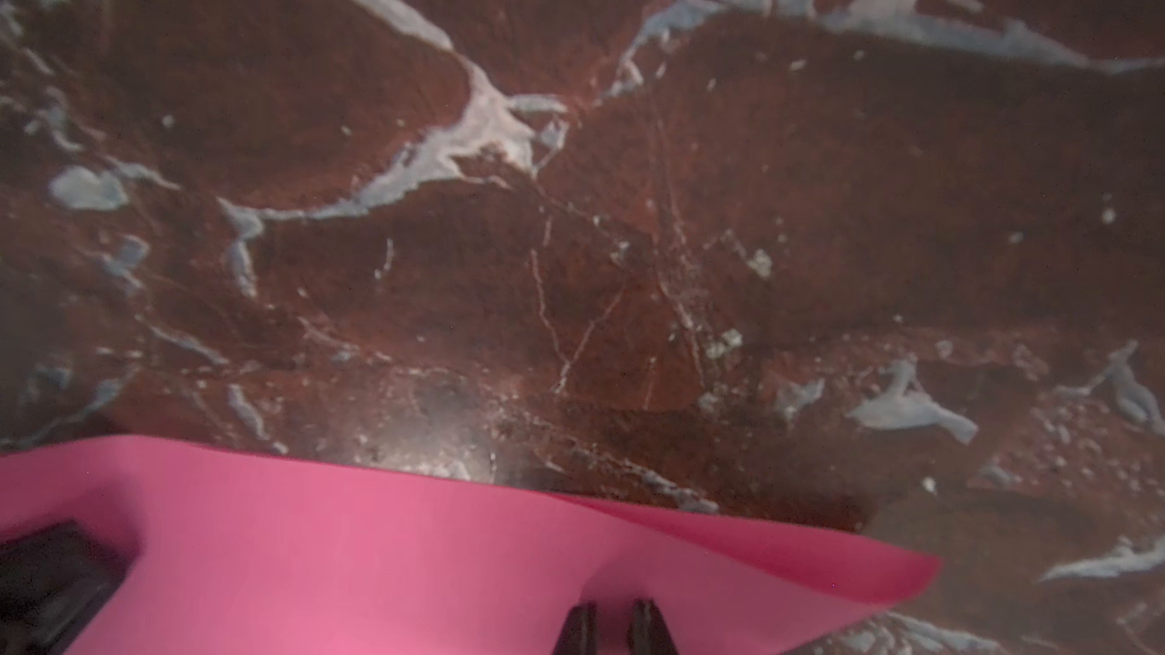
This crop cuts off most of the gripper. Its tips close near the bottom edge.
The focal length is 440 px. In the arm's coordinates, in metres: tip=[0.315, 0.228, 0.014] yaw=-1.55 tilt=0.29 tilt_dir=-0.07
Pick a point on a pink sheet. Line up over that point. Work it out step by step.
Pink sheet: at (331, 620)
Spot straight below the gripper: (615, 627)
Offset right in the image ~ -0.062 m
Offset up in the image ~ 0.000 m
Image right, in the arm's axes = (cos(yaw), sin(yaw)) = (cos(-1.55), sin(-1.55)) = (0.021, -1.000)
Image up, in the arm's axes = (-sin(yaw), cos(yaw)) = (1.000, 0.021)
Move = offset right * image right + offset up * image up = -0.062 * (0.021, -1.000) + 0.000 * (1.000, 0.021) = (-0.001, 0.062) m
New position = tip + move = (0.315, 0.228) + (-0.001, 0.062) = (0.314, 0.290) m
Length of the move = sqrt((-0.001)**2 + 0.062**2) = 0.062 m
Already lined up (within 0.02 m)? 0.062 >= 0.02, so no
